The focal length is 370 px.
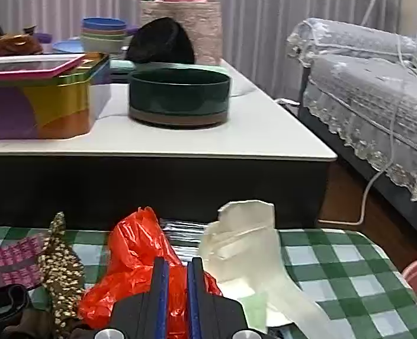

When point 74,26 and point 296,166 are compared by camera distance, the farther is point 74,26.
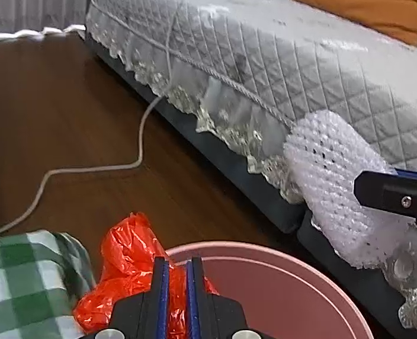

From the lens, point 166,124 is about 44.7 inches away.
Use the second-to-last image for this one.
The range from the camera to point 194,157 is 15.3 inches.
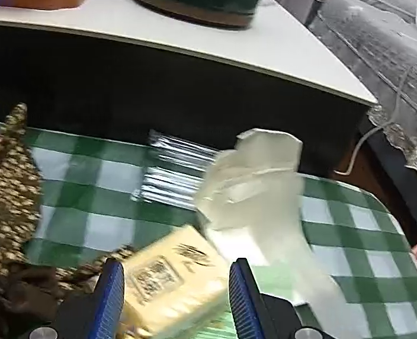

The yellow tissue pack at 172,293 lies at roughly 6.9 inches from the camera.
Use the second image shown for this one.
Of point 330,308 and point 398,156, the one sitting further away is point 398,156.
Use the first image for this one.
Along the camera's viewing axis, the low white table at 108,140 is 15.9 inches out.
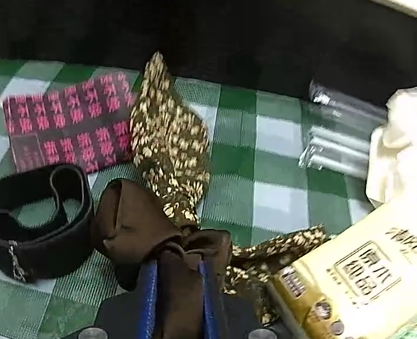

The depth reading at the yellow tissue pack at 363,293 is 5.0 inches.
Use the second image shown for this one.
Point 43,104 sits 44.9 inches from the camera.
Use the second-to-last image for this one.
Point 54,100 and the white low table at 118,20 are 3.5 inches apart.
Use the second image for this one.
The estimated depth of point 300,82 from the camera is 23.0 inches.
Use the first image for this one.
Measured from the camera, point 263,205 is 13.8 inches away.
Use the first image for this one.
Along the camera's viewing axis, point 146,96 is 17.6 inches out.
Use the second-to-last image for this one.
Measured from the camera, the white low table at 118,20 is 11.5 inches away.
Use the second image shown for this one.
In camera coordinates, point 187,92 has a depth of 34.6 inches.
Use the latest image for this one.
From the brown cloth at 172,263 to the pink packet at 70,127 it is 4.5 inches.
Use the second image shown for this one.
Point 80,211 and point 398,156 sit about 24.3 inches from each other.
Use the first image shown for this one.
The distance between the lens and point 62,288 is 11.1 inches.
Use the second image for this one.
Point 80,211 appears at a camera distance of 29.3 inches.
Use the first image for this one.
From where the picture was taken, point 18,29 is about 76.1 inches away.
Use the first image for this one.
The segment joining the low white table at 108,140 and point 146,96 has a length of 3.2 inches.
